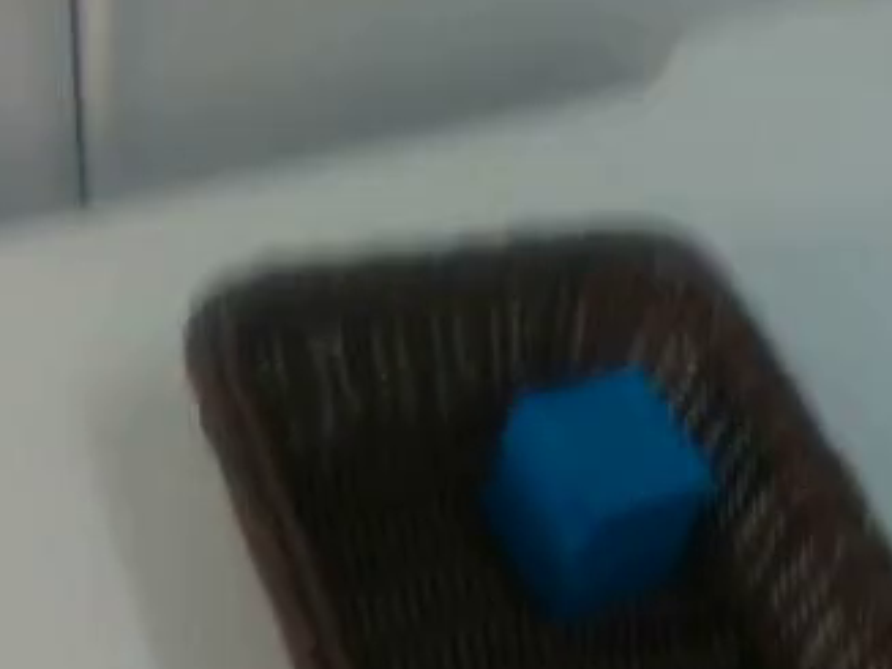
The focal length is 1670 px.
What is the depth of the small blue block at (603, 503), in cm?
55.4
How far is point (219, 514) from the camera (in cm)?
56.4
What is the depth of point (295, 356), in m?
0.542
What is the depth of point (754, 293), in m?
0.686
